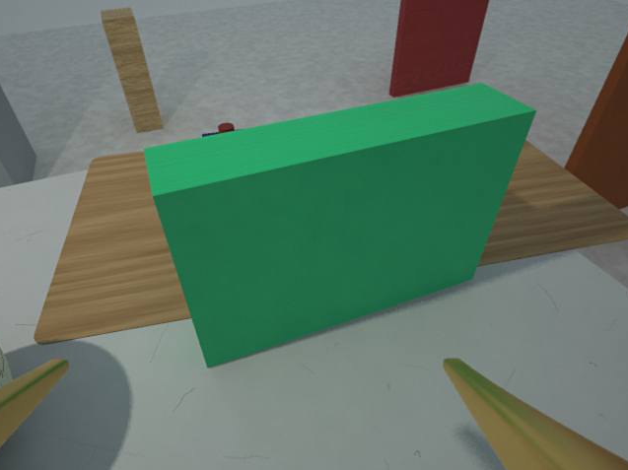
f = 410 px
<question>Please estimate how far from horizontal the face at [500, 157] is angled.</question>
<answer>approximately 90 deg</answer>
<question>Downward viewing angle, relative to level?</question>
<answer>approximately 41 deg</answer>
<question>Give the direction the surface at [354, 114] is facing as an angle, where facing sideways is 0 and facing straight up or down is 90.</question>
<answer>approximately 90 deg</answer>
